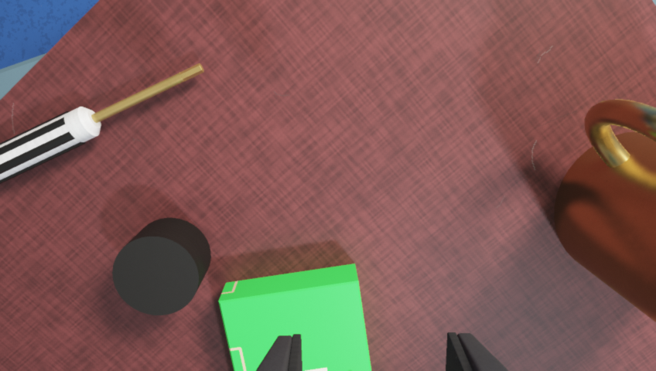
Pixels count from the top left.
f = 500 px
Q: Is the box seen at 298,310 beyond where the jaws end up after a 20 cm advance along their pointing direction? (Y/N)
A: N
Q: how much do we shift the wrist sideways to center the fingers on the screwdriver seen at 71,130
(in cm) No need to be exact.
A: left 13 cm
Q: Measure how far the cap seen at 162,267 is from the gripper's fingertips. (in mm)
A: 131 mm
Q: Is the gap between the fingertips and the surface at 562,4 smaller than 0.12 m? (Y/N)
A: N
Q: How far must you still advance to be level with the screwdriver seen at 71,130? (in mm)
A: 106 mm
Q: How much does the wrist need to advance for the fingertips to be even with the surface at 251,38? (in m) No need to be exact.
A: 0.12 m
